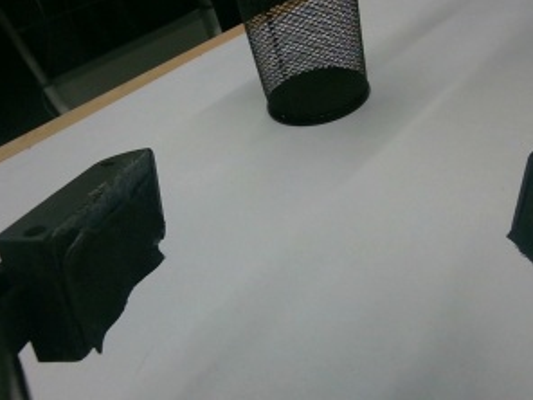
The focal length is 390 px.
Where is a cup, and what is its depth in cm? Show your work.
Location: (316, 49)
Edges: (251, 50), (360, 36)
Apparent size = sqrt((360 - 251)**2 + (50 - 36)**2) = 110 px
True size ~ 7.6 cm
Depth = focal length * true size / apparent size = 390 * 7.6 / 110 = 26.9 cm
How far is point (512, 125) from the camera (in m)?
0.243
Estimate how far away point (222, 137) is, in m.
0.304
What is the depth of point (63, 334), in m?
0.062
